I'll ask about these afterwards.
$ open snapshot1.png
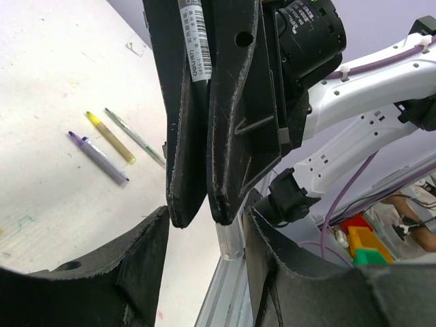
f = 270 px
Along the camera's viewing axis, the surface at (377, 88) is 0.288 m out.
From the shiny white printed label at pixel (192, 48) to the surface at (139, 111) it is 0.435 m.
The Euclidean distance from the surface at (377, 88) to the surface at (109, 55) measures 0.511 m.
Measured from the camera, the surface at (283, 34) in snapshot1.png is 0.203 m away.
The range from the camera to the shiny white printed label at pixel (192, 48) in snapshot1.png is 0.114 m.
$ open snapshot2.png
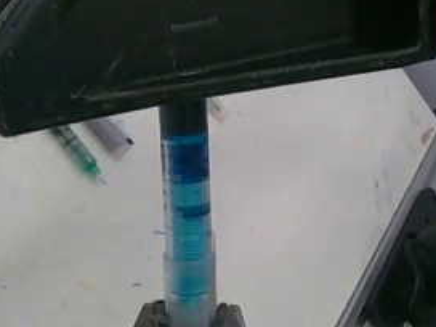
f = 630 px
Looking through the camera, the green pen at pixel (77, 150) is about 0.364 m away.
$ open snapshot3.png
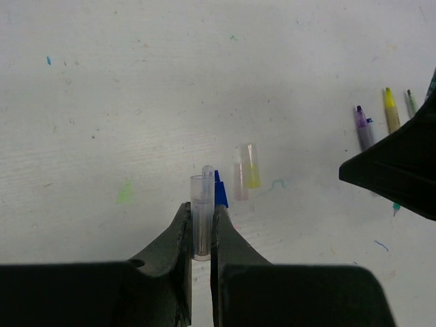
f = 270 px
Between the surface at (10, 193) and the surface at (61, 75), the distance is 0.091 m.
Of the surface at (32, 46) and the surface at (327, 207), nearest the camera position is the surface at (32, 46).
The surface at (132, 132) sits 0.211 m from the camera.
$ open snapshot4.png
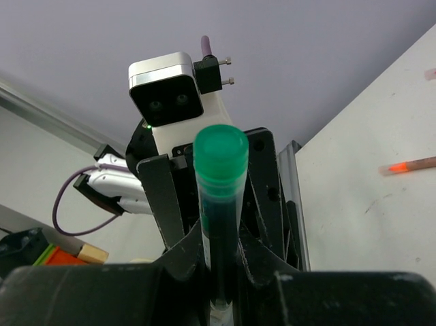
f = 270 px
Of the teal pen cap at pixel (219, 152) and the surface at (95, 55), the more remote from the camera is the surface at (95, 55).
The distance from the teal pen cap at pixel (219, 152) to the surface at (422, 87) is 0.468 m.
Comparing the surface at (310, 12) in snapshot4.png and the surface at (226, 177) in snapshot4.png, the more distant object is the surface at (310, 12) in snapshot4.png.
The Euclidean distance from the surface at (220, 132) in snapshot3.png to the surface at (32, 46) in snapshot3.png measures 0.156 m.
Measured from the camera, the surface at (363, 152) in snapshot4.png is 0.437 m away.
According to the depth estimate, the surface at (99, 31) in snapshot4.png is 0.554 m from the camera.
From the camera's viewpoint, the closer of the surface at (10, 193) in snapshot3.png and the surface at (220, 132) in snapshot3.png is the surface at (10, 193) in snapshot3.png.
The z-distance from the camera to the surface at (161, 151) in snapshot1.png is 0.494 m.
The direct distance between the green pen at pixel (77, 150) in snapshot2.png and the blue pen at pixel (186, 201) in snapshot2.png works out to 0.251 m.
